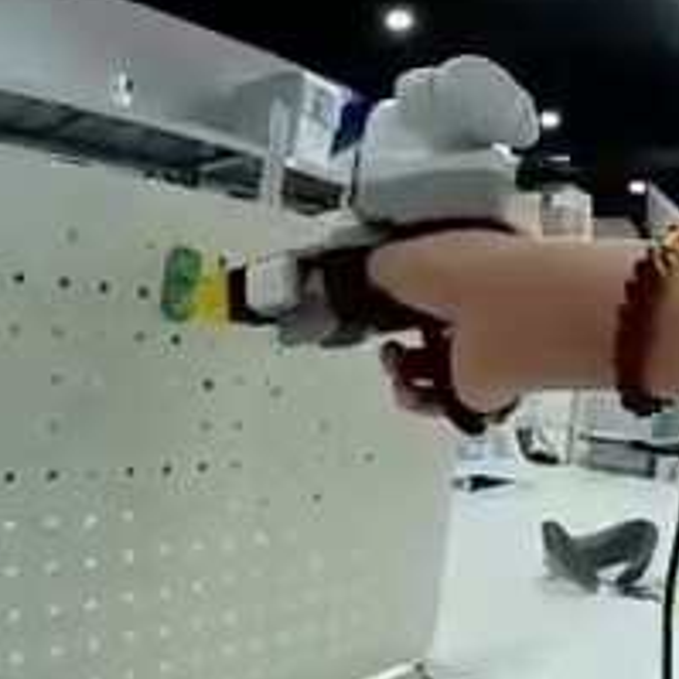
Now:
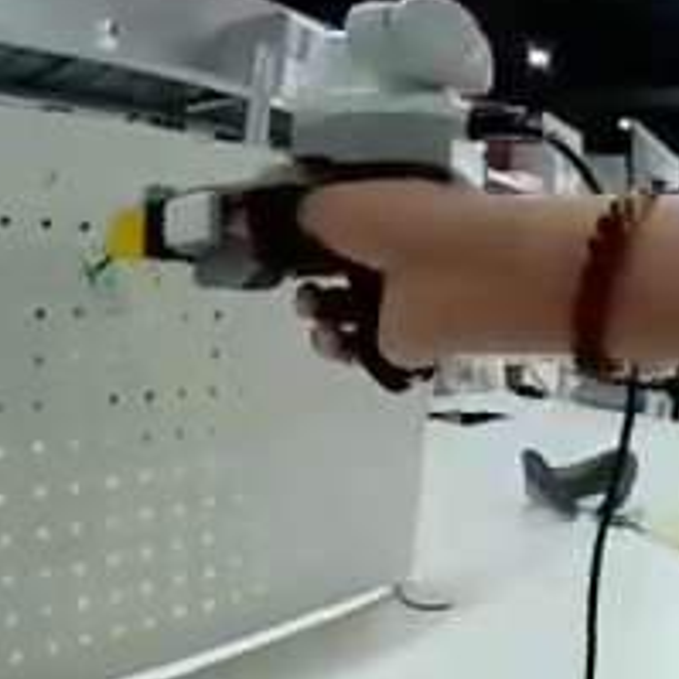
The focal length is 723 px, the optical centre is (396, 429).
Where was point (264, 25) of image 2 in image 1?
[279, 84]
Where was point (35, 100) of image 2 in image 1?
[50, 152]
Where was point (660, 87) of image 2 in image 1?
[670, 147]
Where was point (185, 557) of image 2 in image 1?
[205, 636]
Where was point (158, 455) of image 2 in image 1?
[177, 530]
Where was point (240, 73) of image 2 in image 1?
[255, 132]
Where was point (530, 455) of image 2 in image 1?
[549, 525]
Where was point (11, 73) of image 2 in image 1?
[27, 124]
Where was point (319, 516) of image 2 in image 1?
[341, 593]
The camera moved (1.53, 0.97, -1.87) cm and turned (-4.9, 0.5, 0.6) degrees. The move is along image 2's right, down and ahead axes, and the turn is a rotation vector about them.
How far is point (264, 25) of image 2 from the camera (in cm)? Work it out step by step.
In image 1: (279, 84)
Lens distortion: too large to triangulate
Estimated depth: about 277.0 cm
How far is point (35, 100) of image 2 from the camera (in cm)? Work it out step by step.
In image 1: (50, 152)
Lens distortion: too large to triangulate
Estimated depth: about 239.3 cm
